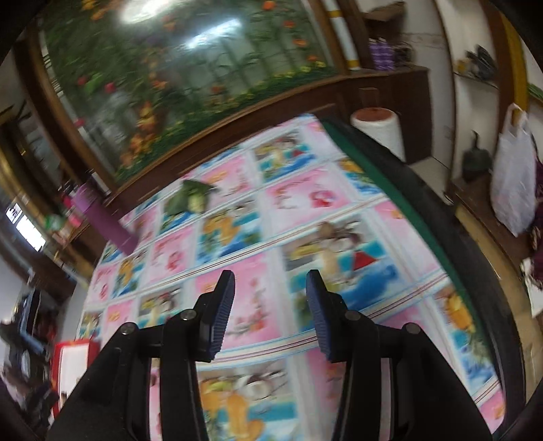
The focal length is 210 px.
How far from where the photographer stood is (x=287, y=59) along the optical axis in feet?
3.18

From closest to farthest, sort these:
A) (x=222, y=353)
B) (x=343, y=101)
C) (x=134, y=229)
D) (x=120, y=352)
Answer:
(x=120, y=352) < (x=222, y=353) < (x=134, y=229) < (x=343, y=101)

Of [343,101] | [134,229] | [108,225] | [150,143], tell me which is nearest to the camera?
[108,225]

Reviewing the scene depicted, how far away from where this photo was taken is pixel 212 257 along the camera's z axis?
1.100 ft

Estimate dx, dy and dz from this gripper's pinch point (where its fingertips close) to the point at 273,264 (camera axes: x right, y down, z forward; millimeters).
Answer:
(5, 18, 151)

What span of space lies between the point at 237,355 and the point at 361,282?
0.17 metres

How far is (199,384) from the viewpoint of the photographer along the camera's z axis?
0.627 ft

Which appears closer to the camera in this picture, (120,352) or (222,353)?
(120,352)

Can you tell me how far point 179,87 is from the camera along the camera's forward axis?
38.61 inches

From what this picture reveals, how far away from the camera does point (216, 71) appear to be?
0.97 meters

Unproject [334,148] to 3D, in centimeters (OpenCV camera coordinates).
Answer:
(14.1, -16.2, 41.4)

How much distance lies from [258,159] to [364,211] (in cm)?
29.0

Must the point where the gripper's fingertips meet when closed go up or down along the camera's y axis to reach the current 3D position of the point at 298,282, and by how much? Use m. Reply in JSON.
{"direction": "down", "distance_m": 0.035}

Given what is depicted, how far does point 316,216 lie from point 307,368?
0.21 meters

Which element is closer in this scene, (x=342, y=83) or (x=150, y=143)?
(x=342, y=83)

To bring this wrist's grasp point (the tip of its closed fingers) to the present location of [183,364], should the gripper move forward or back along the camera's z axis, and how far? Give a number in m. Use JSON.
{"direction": "back", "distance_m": 0.078}

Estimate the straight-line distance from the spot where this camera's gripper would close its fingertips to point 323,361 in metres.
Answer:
0.12

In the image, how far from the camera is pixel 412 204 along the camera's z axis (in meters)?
0.25

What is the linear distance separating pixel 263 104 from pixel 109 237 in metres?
1.03

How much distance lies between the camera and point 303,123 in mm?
465

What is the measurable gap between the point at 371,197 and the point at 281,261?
0.543 feet

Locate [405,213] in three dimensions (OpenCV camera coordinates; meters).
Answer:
(0.188, -0.014, 0.243)

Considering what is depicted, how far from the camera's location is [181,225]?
451mm

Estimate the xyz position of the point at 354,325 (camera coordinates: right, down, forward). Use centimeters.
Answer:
(3.4, 4.0, 7.1)

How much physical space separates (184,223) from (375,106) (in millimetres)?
1258

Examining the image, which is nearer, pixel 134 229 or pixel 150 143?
pixel 134 229

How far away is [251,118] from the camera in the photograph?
3.609ft
